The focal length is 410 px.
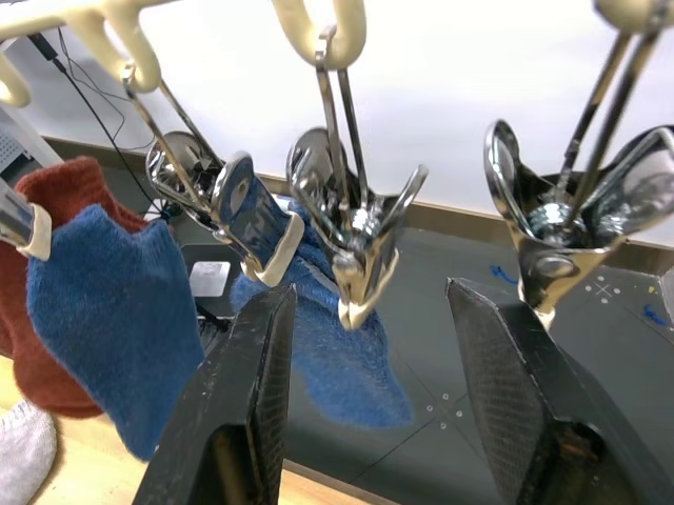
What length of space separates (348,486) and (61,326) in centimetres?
17.2

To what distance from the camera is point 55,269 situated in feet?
0.52

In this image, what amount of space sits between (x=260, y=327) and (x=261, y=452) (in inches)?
0.84

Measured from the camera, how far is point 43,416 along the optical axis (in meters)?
0.28

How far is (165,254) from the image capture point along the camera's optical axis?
0.674 feet

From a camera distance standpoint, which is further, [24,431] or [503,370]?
[24,431]

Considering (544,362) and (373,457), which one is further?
(373,457)

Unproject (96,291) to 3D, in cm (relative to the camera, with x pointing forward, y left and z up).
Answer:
(17.4, 10.2, -1.7)

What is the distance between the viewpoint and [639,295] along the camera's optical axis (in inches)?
38.22

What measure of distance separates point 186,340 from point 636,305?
107.2 cm

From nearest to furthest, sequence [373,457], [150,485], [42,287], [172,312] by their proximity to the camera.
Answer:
[150,485] < [42,287] < [172,312] < [373,457]

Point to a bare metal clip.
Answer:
(356, 247)

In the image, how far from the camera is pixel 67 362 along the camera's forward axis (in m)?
0.17

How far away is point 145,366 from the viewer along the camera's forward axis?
0.686ft

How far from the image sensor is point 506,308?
7.7 centimetres

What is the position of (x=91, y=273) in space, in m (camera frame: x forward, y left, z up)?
(0.171, 0.102, -0.009)

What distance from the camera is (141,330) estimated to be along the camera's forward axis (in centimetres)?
20.2
